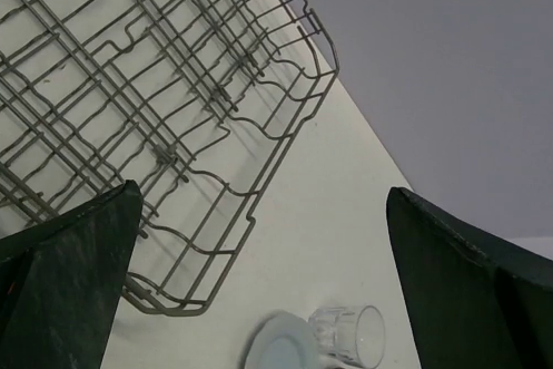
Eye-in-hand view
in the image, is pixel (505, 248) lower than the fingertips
yes
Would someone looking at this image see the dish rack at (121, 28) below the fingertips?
no
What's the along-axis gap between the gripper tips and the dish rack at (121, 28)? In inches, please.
about 12.8 inches
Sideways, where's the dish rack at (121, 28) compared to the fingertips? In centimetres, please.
left by 17.6 centimetres
